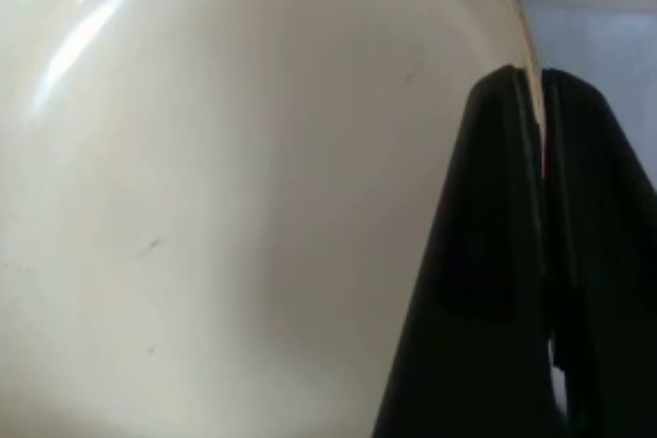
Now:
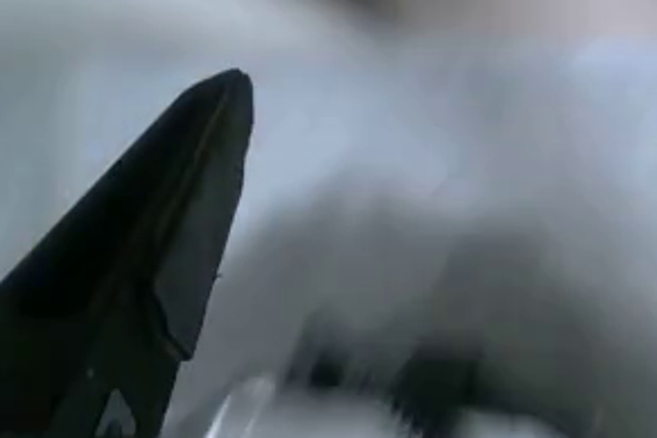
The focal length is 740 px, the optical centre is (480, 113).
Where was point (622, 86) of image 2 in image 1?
[627, 59]
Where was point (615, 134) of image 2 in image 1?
[618, 100]
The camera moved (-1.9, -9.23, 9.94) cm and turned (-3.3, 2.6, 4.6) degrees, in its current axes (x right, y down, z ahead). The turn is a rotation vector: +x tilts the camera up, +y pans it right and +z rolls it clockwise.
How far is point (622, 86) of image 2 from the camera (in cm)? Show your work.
Same point in image 1: (627, 59)
Lens distortion: small
Corrected for the turn = (627, 59) rotated by (3.3, -2.6, -4.6) degrees = (587, 6)
Parallax in y = 6 − 86 = -80 px
Pixels from centre = 6 − 113 = -107 px
Depth = (focal length × move down − pixels from centre × move ahead) ÷ parallax = (740 × (-9.23) − (-107) × 9.94) ÷ (-80) = (-6830.2 − (-1063.58)) ÷ (-80) = -5766.62 ÷ (-80) = 72.1 cm
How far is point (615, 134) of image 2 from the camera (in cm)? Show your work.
Same point in image 1: (618, 100)
Lens distortion: small
Corrected for the turn = (618, 100) rotated by (3.3, -2.6, -4.6) degrees = (581, 48)
Parallax in y = 48 − 134 = -86 px
Pixels from centre = 48 − 113 = -65 px
Depth = (focal length × move down − pixels from centre × move ahead) ÷ parallax = (740 × (-9.23) − (-65) × 9.94) ÷ (-86) = (-6830.2 − (-646.1)) ÷ (-86) = -6184.1 ÷ (-86) = 71.9 cm
